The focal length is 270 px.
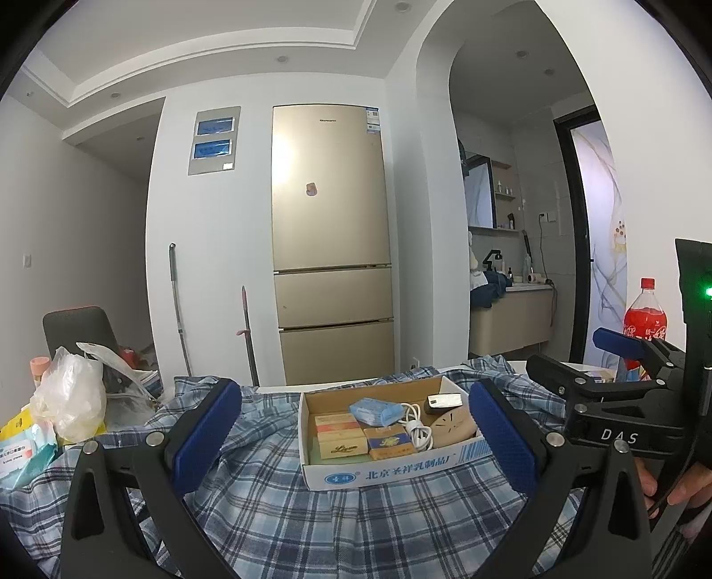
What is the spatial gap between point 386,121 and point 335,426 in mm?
1983

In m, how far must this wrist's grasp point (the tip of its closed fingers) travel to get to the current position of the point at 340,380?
1.154

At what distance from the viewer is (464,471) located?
0.248 m

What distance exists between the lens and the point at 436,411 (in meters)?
0.366

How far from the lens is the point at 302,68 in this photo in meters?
1.428

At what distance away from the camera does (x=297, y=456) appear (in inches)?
11.99

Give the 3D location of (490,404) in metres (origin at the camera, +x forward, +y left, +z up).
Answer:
(0.095, -0.054, -0.041)

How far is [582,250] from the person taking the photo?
1.459 meters

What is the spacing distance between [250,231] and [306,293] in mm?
692

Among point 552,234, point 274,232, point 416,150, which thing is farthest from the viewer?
point 552,234

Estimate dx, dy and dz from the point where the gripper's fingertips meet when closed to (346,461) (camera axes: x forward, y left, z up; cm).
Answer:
(14.4, 1.1, -14.9)

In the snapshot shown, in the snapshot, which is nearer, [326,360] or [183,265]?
[326,360]

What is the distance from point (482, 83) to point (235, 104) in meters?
1.796

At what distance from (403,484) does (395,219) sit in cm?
169.5

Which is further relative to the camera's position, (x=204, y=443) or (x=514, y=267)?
(x=514, y=267)

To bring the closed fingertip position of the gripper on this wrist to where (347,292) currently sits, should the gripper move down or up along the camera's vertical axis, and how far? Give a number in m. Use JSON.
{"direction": "up", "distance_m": 0.071}

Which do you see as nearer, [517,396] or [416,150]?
[517,396]

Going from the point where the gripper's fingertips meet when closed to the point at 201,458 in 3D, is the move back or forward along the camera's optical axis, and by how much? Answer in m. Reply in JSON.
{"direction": "back", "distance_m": 0.059}

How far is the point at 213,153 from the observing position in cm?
141.8

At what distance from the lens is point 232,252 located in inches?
60.23

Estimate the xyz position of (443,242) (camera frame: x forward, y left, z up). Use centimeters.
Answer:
(136.4, -45.8, 30.2)

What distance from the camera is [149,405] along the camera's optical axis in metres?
0.329

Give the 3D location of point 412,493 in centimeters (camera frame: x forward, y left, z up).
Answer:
(23.0, -5.9, -20.2)

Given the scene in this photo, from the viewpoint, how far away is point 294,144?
1.072 m

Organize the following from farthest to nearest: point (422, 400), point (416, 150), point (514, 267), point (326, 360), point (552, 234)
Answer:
point (514, 267), point (552, 234), point (416, 150), point (326, 360), point (422, 400)

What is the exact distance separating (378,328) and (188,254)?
124.2 centimetres

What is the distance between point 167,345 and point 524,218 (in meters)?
2.927
